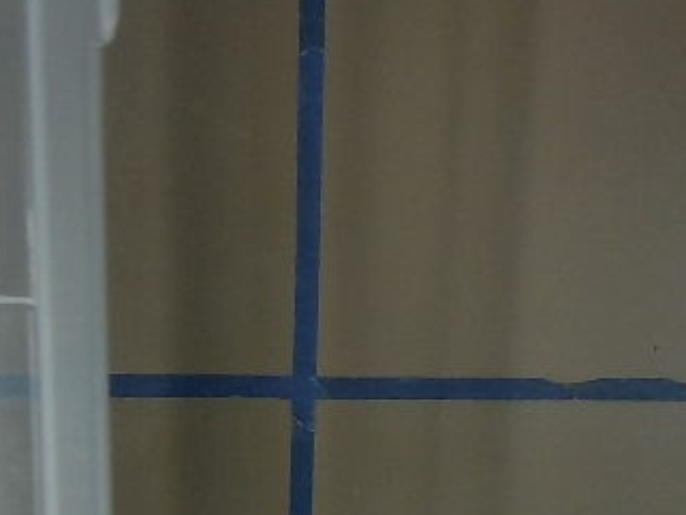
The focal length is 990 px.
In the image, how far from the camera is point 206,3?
0.386 m

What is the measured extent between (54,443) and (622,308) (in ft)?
0.912

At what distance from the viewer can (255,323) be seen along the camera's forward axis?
408mm

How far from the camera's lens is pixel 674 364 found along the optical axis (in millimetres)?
426

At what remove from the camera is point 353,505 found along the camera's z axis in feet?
1.392

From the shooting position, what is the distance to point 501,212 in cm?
40.9

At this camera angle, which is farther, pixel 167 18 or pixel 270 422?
pixel 270 422

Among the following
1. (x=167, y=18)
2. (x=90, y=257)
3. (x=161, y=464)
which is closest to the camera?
(x=90, y=257)

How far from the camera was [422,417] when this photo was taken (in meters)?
0.420

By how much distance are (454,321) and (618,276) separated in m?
0.071

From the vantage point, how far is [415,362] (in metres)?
0.416

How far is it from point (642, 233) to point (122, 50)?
0.222 meters

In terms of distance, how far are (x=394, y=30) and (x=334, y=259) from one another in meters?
0.093

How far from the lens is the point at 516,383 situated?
0.422 m

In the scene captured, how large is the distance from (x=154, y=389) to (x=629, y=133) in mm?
220

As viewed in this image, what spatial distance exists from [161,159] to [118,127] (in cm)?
2.0

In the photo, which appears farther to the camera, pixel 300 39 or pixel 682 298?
pixel 682 298

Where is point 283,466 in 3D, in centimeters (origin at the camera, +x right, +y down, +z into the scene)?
(-2.6, 8.9, 41.9)

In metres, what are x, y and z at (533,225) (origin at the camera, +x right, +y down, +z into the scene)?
(0.078, -0.013, 0.411)

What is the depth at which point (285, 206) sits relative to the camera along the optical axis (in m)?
0.401

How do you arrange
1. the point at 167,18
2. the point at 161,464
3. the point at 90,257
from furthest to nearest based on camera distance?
the point at 161,464 → the point at 167,18 → the point at 90,257

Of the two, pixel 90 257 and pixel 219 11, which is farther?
pixel 219 11

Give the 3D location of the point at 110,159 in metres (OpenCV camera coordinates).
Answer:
(-0.091, -0.038, 0.393)
